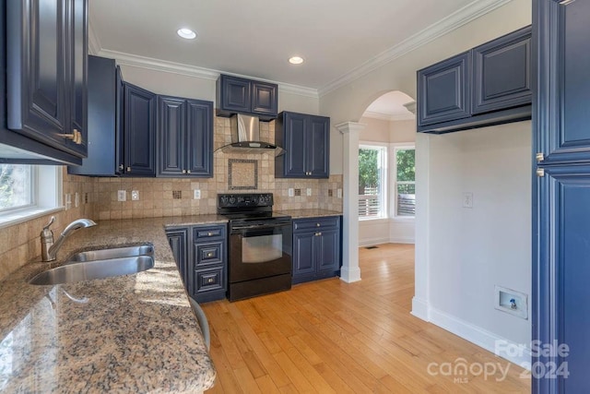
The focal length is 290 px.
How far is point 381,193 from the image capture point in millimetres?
6117

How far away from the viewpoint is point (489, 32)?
7.14ft

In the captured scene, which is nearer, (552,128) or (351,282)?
(552,128)

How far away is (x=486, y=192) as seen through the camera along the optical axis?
225cm

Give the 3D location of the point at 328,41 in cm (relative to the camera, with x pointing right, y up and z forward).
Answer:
(34, 155, 286)

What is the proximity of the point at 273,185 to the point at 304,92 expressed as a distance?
147 cm

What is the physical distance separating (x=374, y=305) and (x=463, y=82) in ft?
7.32

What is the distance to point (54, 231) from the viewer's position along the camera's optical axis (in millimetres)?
1956

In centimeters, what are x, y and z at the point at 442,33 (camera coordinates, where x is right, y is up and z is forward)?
(130, 144, 252)

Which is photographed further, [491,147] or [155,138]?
[155,138]

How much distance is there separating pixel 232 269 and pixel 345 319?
4.20 ft

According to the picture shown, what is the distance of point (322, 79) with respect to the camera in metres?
3.90

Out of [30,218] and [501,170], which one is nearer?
[30,218]

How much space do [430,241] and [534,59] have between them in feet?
5.62

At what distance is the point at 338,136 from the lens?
3984 mm

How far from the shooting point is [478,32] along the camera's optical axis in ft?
7.39

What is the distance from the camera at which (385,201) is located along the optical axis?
6098 mm

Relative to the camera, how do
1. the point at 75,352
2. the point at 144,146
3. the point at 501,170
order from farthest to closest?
the point at 144,146 → the point at 501,170 → the point at 75,352

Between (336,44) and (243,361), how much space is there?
2.98m

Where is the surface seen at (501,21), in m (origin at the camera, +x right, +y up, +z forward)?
(1.52, 1.29, 2.11)

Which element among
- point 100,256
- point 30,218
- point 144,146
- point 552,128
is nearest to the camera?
point 552,128

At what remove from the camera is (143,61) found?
10.6 ft

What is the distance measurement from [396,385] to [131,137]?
2.98m
